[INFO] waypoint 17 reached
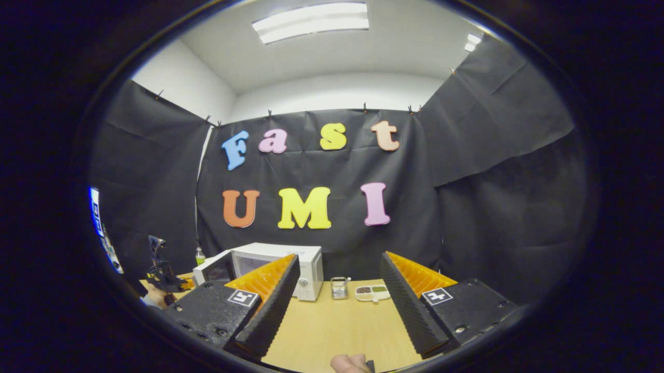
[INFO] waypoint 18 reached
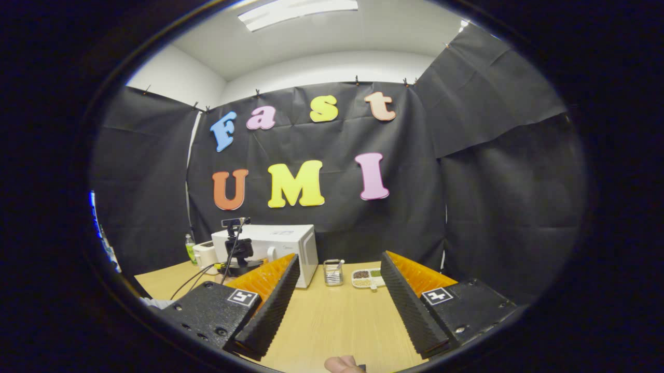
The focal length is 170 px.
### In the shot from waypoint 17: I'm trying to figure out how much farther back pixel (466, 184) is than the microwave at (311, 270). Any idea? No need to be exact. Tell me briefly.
By about 10 centimetres.

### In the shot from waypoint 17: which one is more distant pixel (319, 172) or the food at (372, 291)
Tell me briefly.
That's pixel (319, 172).

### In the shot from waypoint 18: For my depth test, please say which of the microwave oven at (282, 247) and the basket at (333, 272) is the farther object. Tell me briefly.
The basket, it's more distant.

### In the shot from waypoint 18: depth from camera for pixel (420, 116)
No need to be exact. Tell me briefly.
The camera is 90 centimetres from pixel (420, 116).

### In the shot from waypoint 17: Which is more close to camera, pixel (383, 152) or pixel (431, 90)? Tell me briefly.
Pretty sure it's pixel (383, 152).

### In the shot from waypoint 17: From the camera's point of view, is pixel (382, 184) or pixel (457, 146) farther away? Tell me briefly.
My answer is pixel (382, 184).

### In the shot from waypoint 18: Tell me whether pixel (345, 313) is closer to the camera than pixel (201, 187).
Yes.

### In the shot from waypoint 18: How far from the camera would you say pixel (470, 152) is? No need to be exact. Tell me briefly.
I'd say 59 centimetres.

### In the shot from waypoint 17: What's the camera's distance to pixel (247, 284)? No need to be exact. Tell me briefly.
Roughly 9 centimetres from the viewpoint.

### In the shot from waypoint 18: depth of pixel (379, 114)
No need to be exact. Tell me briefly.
It's roughly 95 centimetres from the lens.

